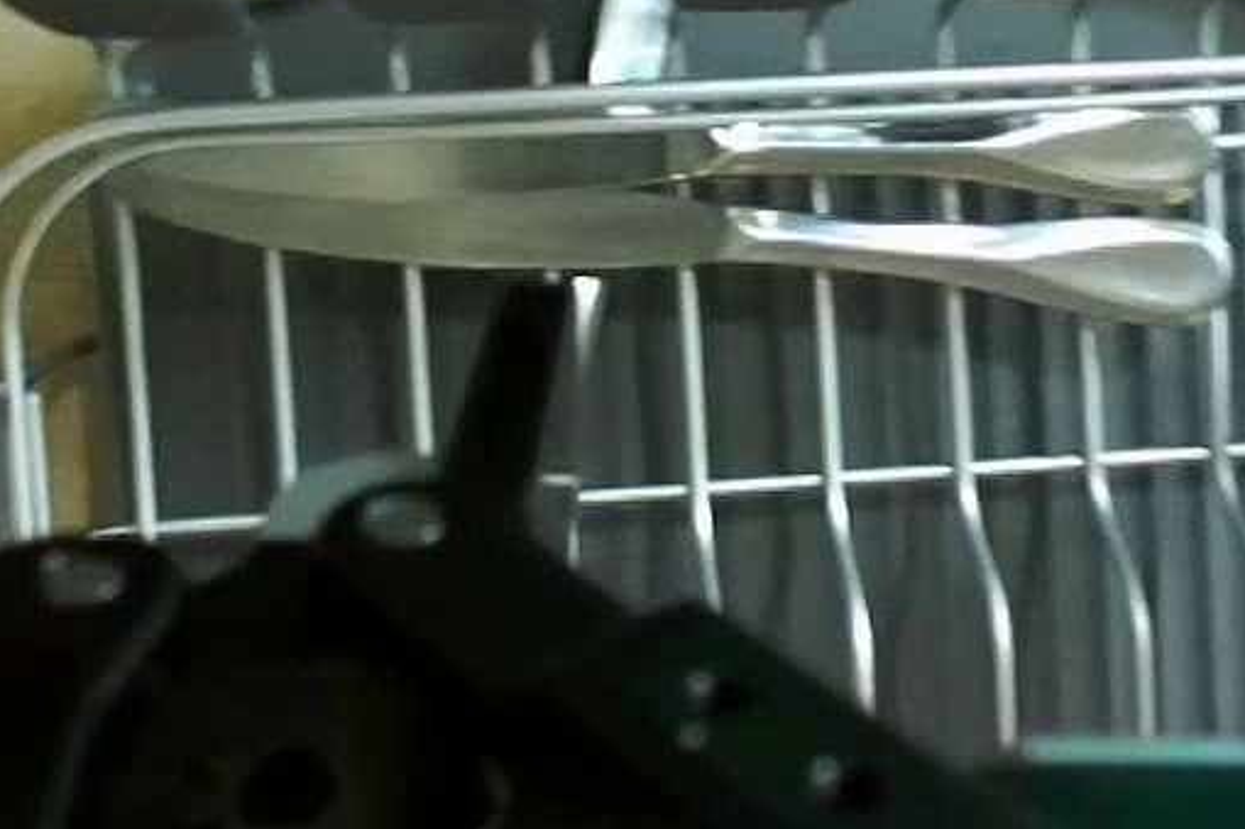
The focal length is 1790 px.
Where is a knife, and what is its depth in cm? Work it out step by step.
Pixel: (1119, 267)
Opposite edges: (143, 189), (1228, 277)
Size in pixels = sqrt((1228 - 143)^2 + (277 - 189)^2) = 1089 px
True size ≈ 24.3 cm
Depth = focal length * true size / size in pixels = 1790 * 24.3 / 1089 = 39.9 cm
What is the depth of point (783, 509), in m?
0.421
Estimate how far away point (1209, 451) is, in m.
0.424
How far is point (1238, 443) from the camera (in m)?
0.426
